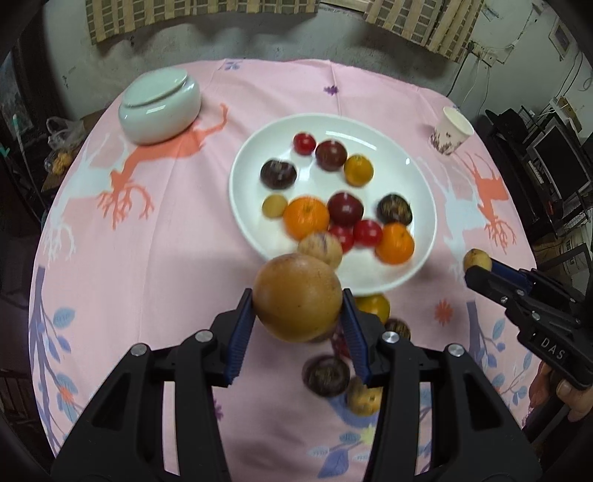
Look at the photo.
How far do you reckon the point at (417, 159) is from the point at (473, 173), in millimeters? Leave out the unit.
153

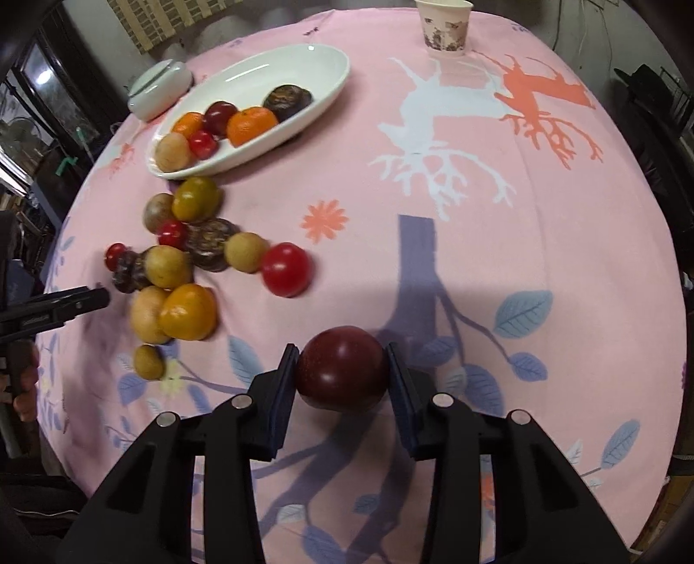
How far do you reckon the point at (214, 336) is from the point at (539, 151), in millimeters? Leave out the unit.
292

